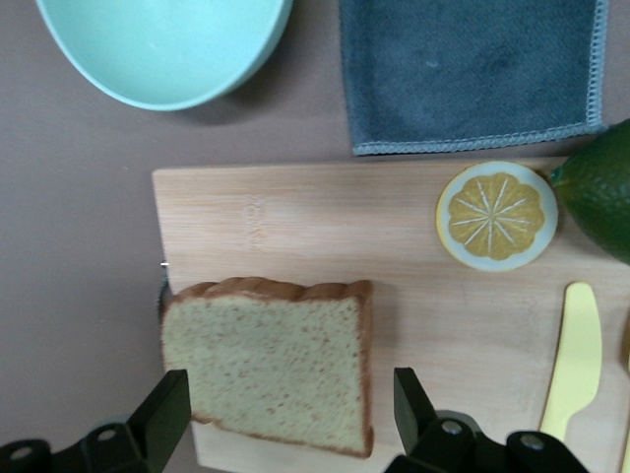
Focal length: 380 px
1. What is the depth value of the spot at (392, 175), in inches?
8.2 inches.
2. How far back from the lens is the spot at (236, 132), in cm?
23.5 centimeters.
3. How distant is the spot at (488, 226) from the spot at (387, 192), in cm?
5.6 centimeters.
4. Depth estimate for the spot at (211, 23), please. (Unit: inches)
8.3 inches.
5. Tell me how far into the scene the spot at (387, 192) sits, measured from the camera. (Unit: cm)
21.1 centimeters.
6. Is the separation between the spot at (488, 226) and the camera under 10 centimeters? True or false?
False.
